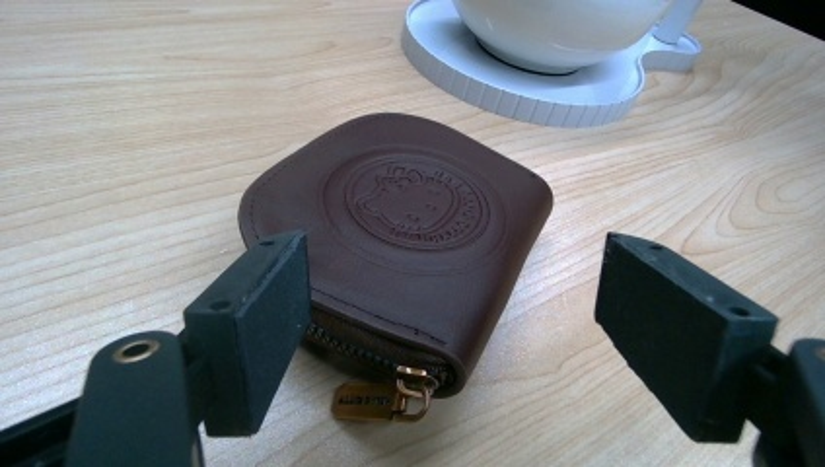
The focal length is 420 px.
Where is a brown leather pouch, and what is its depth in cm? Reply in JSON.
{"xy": [419, 211], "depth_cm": 13.9}
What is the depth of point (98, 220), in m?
0.150
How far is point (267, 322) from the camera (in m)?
0.074
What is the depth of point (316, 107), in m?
0.221
